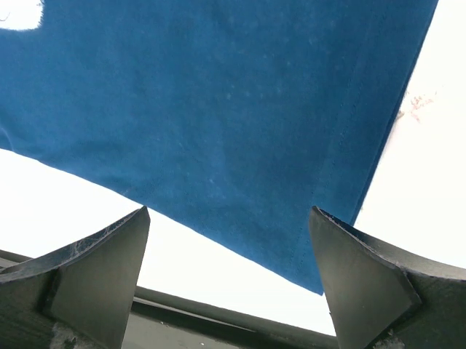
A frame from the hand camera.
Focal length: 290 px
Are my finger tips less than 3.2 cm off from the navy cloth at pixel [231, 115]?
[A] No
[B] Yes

A

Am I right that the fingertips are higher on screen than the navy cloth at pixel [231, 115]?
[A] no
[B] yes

A

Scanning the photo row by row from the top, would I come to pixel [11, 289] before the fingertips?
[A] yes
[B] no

B

